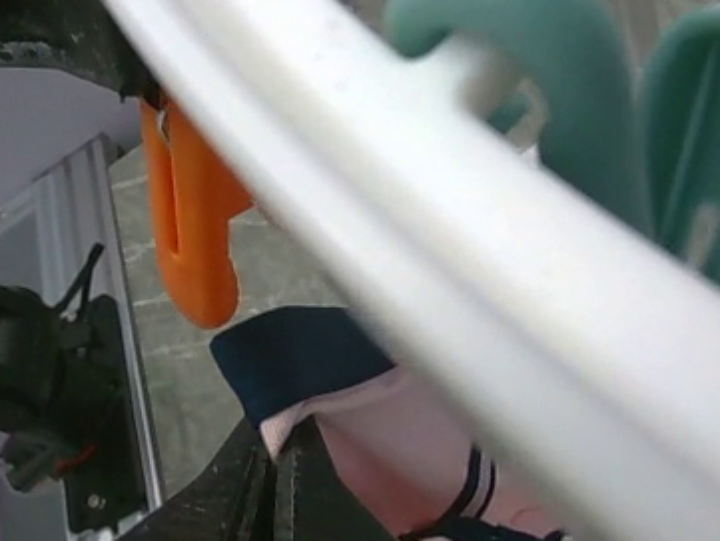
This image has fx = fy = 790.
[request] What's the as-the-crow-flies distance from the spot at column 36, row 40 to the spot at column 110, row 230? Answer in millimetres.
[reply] 634 millimetres or so.
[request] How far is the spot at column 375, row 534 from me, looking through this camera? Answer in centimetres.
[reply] Depth: 8.4 centimetres.
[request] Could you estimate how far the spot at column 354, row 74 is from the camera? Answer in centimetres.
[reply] Roughly 7.1 centimetres.
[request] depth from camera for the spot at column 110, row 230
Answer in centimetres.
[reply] About 71.6 centimetres from the camera.
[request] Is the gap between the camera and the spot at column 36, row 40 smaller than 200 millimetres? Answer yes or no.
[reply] yes
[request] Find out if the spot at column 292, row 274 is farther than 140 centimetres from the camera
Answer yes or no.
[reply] no
